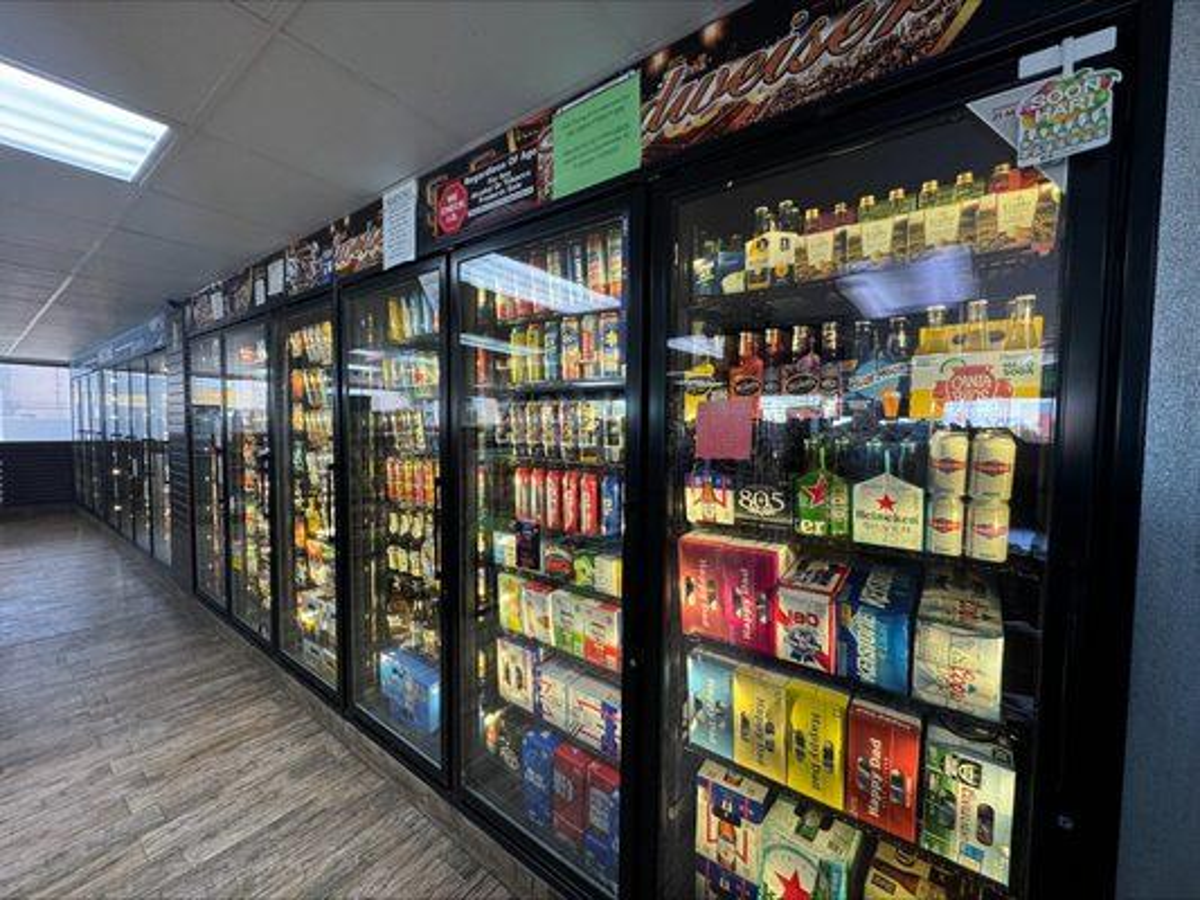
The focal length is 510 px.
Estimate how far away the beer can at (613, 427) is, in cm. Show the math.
Edge pixels: (615, 398), (613, 463)
True size ~ 23.7 cm
Size in pixels = sqrt((615 - 613)**2 + (463 - 398)**2) = 65 px
Depth = focal length * true size / size in pixels = 510 * 23.7 / 65 = 186.0 cm
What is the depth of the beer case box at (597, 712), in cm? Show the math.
Edge pixels: (579, 676), (616, 758)
True size ~ 32.9 cm
Size in pixels = sqrt((616 - 579)**2 + (758 - 676)**2) = 90 px
Depth = focal length * true size / size in pixels = 510 * 32.9 / 90 = 186.4 cm
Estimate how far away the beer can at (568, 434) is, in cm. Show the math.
Edge pixels: (568, 400), (566, 460)
True size ~ 22.9 cm
Size in pixels = sqrt((568 - 566)**2 + (460 - 400)**2) = 60 px
Depth = focal length * true size / size in pixels = 510 * 22.9 / 60 = 194.7 cm
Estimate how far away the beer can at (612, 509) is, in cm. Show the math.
Edge pixels: (611, 473), (611, 536)
True size ~ 21.9 cm
Size in pixels = 536 - 473 = 63 px
Depth = focal length * true size / size in pixels = 510 * 21.9 / 63 = 177.3 cm
